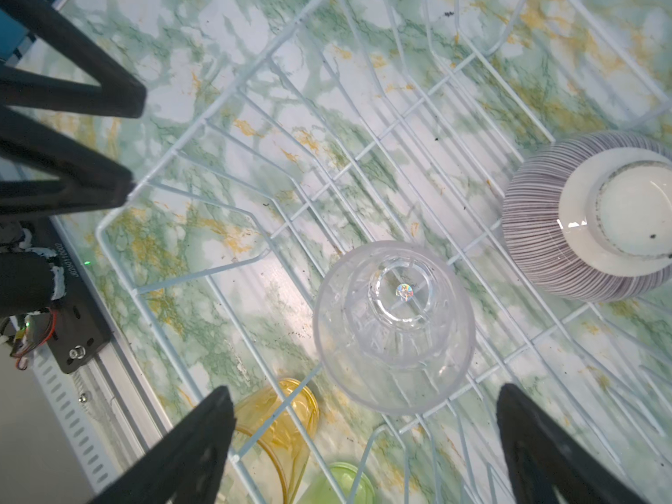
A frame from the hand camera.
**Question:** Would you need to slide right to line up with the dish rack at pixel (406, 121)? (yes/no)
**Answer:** yes

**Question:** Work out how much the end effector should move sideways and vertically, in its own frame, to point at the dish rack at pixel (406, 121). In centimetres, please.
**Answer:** 4.1 centimetres to the right / 5.1 centimetres up

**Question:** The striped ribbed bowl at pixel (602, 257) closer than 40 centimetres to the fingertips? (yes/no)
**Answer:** yes

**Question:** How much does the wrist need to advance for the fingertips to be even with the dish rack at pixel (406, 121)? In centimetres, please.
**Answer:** about 21.7 centimetres

